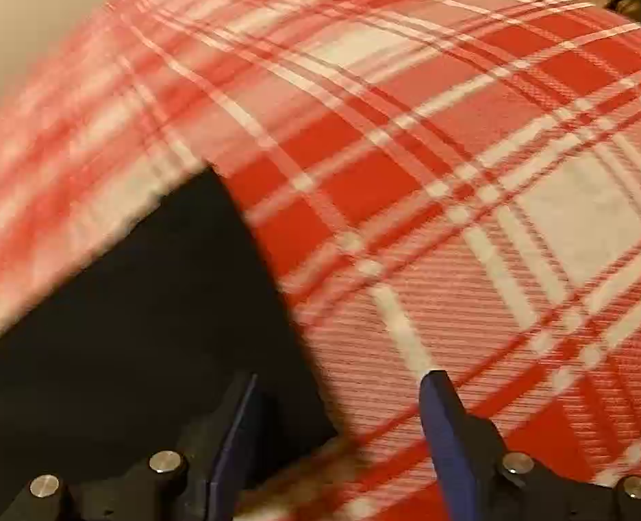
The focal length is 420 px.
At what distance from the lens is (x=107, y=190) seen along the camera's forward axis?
0.262 meters

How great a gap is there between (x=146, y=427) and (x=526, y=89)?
22.8cm

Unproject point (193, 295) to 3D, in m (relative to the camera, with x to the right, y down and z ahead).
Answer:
(-0.054, 0.015, 0.174)

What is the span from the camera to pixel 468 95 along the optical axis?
0.183m

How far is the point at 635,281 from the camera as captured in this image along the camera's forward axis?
0.392 feet

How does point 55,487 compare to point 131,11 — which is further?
point 131,11

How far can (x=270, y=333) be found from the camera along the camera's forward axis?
15.3 centimetres

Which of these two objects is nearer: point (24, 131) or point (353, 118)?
point (353, 118)

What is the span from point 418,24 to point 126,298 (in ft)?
0.784

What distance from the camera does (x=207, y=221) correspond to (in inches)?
7.68

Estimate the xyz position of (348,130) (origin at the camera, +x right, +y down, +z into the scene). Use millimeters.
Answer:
(13, -63, 197)

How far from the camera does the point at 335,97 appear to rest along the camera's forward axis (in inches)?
8.50

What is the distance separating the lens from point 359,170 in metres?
0.180

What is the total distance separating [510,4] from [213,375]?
288 millimetres

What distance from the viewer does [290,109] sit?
224mm

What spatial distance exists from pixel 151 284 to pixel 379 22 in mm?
223

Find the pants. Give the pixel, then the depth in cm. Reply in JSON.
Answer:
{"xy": [94, 349], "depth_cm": 18.0}

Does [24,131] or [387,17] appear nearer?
[387,17]
